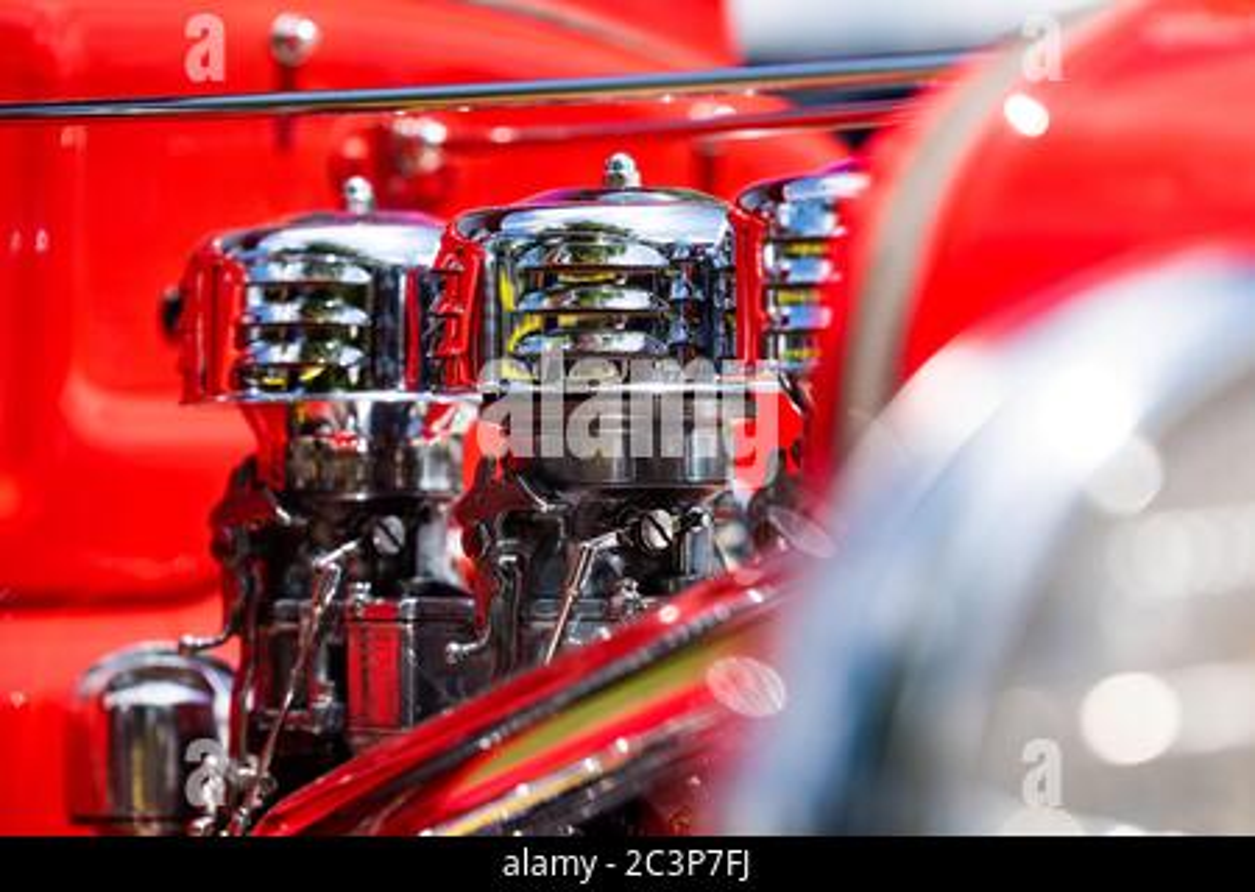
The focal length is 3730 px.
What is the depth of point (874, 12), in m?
1.75
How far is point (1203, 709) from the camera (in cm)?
100.7
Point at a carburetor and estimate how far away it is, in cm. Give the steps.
Pixel: (327, 489)
Edges: (316, 216), (338, 756)
Size in the image = √((338 - 316)² + (756 - 216)²) = 540 px
Actual size ≈ 21.0 cm
Depth = focal length · actual size / size in the image = 3730 · 21.0 / 540 = 145.1 cm
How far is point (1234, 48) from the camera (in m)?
1.16
